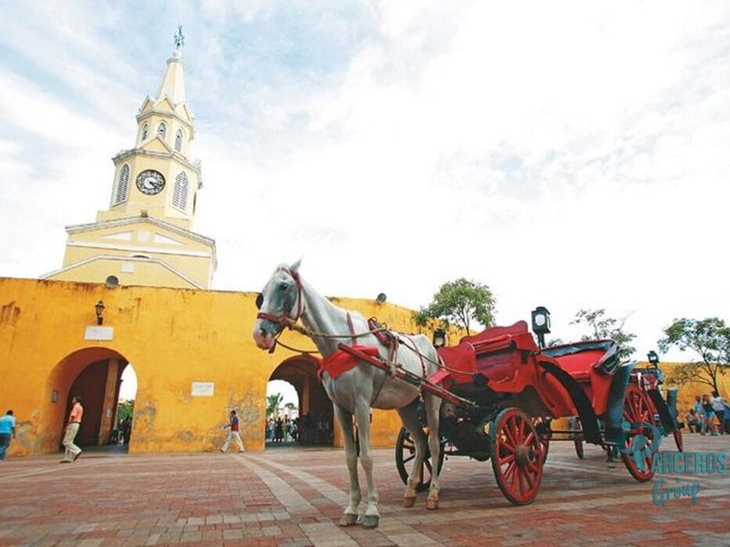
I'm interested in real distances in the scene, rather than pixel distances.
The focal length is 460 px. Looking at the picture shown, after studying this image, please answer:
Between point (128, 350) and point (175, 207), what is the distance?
21.2 metres

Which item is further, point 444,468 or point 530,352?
point 444,468

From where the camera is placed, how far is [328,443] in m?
18.3

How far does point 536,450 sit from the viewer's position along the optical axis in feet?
16.1

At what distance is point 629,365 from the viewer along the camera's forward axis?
19.1 ft

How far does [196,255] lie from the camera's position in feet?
99.3

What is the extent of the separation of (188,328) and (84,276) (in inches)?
622

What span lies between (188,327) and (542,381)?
1190cm

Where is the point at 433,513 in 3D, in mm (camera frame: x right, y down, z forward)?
(631, 2201, 4243)

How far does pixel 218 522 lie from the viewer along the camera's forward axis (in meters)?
4.03

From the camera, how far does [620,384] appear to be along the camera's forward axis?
18.8 feet

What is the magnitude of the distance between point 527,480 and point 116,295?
43.7 feet

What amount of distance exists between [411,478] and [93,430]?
60.3 feet

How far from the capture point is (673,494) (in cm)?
500

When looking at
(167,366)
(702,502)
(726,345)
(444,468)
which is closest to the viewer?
(702,502)

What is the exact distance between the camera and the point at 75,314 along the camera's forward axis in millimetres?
13770

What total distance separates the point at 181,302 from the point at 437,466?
11.8 m

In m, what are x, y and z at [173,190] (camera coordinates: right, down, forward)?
(-13.68, -5.92, 33.10)

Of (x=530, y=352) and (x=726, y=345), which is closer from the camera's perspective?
(x=530, y=352)

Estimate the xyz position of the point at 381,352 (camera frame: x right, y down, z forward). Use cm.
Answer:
(16, 76, 443)

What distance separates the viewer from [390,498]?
508 cm

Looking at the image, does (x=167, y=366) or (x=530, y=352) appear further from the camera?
(x=167, y=366)

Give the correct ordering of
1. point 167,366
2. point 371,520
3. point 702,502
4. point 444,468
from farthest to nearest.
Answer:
point 167,366 → point 444,468 → point 702,502 → point 371,520
